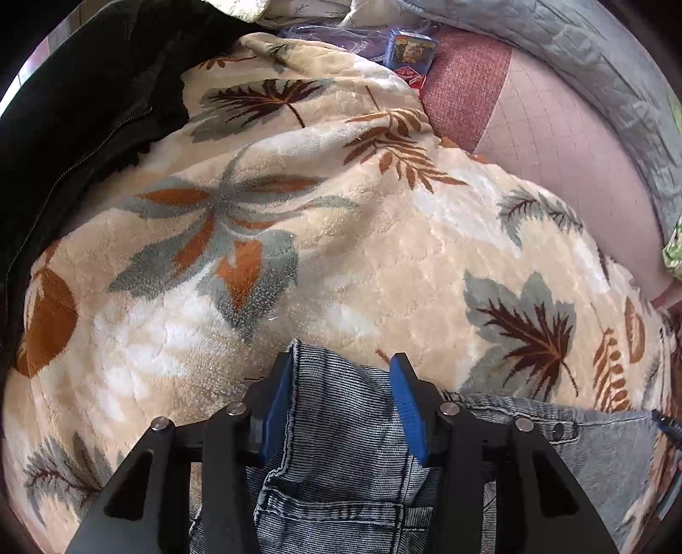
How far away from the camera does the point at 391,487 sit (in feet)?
0.30

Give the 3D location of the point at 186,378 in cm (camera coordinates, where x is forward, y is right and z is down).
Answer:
(9.3, -6.5, 3.6)

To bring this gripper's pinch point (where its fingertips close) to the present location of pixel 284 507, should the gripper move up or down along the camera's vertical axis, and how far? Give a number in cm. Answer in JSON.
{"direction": "down", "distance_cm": 5.3}

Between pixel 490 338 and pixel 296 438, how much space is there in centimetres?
13.7

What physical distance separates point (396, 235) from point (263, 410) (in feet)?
0.46

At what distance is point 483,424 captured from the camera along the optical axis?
68 millimetres

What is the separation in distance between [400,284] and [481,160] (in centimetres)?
23.5

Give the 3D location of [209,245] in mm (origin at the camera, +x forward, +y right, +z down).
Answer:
(139, -77, -28)

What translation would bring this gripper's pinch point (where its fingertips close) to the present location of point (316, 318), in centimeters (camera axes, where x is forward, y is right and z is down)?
(0.2, -1.2, -2.2)

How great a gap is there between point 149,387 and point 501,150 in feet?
1.36

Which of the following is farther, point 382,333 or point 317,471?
point 382,333

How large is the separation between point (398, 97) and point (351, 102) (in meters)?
0.07

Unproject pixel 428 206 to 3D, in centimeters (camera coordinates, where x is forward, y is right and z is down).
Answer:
(19.4, 7.1, -7.0)

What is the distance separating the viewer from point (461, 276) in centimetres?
17.0

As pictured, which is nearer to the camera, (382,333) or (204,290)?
(204,290)

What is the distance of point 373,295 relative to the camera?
5.89 inches

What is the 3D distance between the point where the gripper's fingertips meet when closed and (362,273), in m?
0.05

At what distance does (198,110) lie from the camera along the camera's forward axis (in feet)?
0.63

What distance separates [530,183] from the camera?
0.869ft

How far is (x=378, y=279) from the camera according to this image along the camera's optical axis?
155 millimetres

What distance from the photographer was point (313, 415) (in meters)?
0.10

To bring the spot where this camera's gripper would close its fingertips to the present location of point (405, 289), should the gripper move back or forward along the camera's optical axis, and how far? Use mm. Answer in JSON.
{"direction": "forward", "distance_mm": 26}

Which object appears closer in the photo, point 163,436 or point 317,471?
point 163,436

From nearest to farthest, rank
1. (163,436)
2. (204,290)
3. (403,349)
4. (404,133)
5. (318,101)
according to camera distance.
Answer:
(163,436) → (204,290) → (403,349) → (318,101) → (404,133)

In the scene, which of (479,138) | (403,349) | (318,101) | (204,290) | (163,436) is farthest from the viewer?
(479,138)

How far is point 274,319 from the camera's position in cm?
11.9

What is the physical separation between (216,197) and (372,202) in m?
0.10
